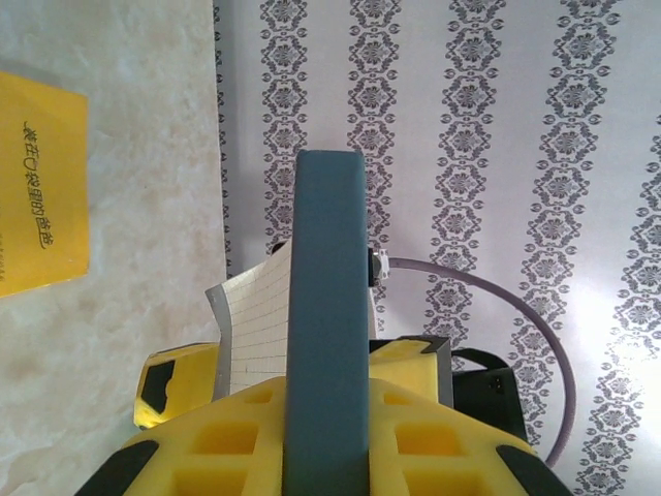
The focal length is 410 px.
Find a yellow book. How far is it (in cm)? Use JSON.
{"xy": [35, 186], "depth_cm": 27.8}
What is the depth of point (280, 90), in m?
0.612
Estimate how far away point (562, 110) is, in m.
0.537
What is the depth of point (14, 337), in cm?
28.8
